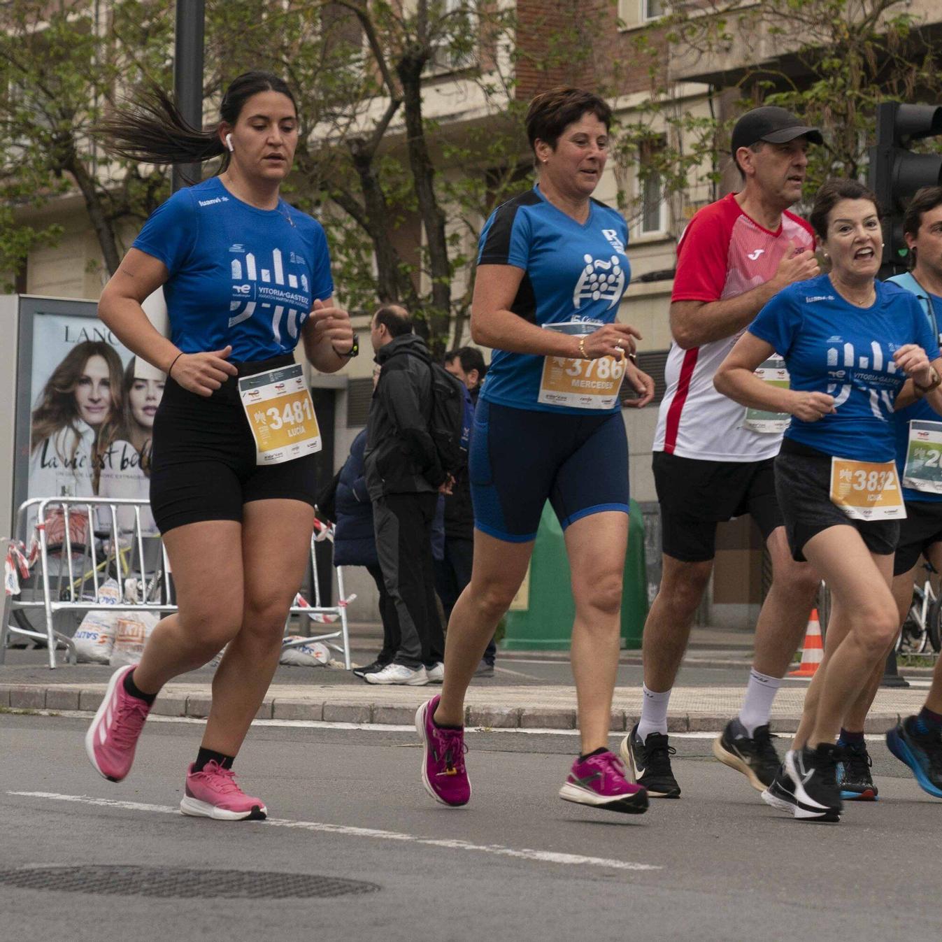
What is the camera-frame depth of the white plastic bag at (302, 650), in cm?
1696.9
